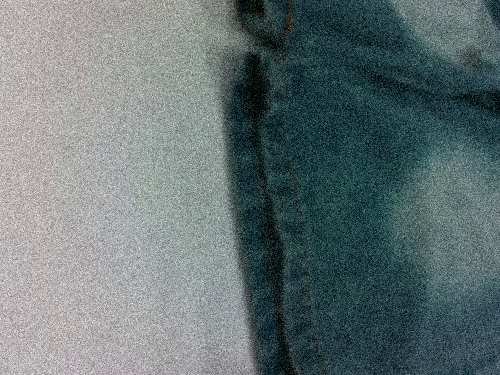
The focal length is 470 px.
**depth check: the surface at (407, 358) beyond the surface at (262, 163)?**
Yes.

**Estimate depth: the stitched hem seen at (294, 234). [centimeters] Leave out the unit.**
21.2

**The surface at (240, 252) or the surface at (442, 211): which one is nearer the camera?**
surface at (240, 252)

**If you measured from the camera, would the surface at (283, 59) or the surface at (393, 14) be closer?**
surface at (283, 59)

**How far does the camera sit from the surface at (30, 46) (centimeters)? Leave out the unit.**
15.8

